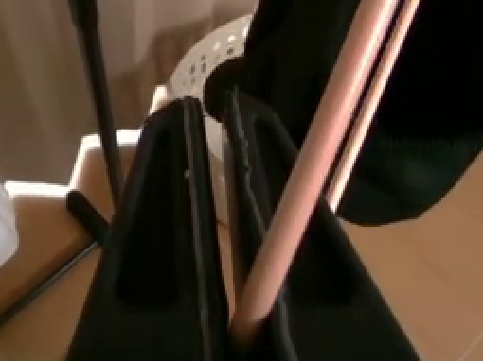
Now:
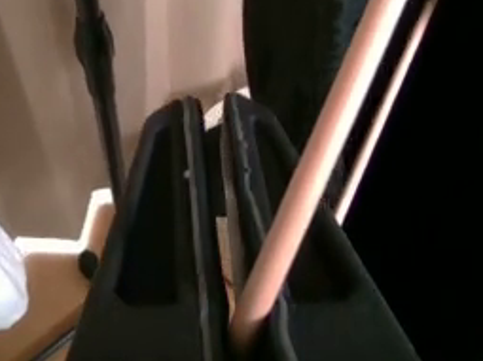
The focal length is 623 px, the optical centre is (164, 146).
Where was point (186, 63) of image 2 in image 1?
[172, 0]
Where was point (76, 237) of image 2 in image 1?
[66, 182]
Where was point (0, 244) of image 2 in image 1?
out of view
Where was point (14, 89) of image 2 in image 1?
out of view
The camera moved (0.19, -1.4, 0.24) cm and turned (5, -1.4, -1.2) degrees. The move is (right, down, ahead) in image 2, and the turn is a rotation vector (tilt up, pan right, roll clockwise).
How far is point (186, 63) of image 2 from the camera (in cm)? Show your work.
Same point in image 1: (172, 0)
Lens distortion: small
Without the rotation = (172, 0) rotated by (-5, 1.4, 1.2) degrees = (189, 57)
Shift in y = 57 - 63 = -6 px, too small to triangulate
Estimated depth: about 120.5 cm
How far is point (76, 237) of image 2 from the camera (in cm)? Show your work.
Same point in image 1: (66, 182)
Lens distortion: small
Without the rotation = (66, 182) rotated by (-5, 1.4, 1.2) degrees = (79, 235)
Shift in x = 79 - 76 = 3 px, too small to triangulate
Estimated depth: about 129.2 cm
